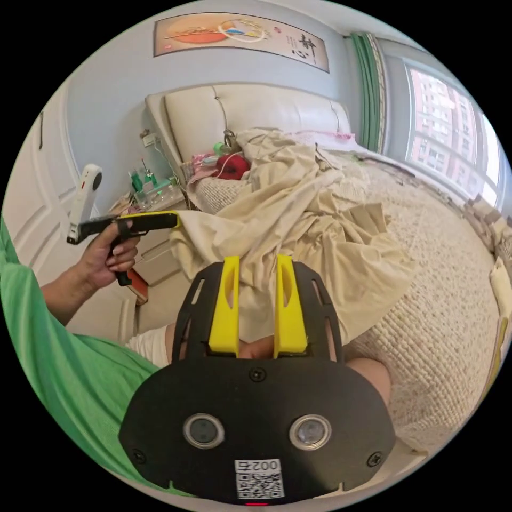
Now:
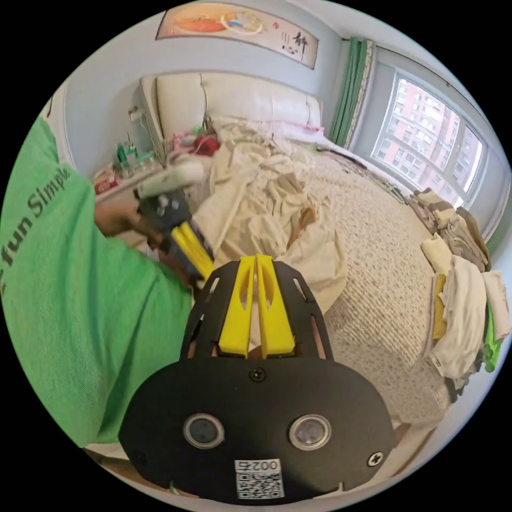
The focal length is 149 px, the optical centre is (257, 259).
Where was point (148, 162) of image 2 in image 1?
[167, 191]
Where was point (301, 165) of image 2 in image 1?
[358, 182]
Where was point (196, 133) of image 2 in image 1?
[218, 152]
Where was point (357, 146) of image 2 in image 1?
[390, 150]
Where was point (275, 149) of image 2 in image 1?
[323, 163]
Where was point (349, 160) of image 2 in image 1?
[394, 168]
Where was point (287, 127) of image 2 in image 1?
[319, 137]
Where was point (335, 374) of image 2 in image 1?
on the gripper
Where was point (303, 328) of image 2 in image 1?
on the gripper
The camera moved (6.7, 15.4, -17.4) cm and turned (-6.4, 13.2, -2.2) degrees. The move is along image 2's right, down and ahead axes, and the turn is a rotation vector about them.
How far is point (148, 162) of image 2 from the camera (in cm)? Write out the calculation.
Same point in image 1: (167, 191)
Lens distortion: too large to triangulate
Depth by eye: about 77.3 cm
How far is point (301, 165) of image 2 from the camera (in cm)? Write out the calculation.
Same point in image 1: (358, 182)
Lens distortion: too large to triangulate
Depth by eye: about 68.0 cm
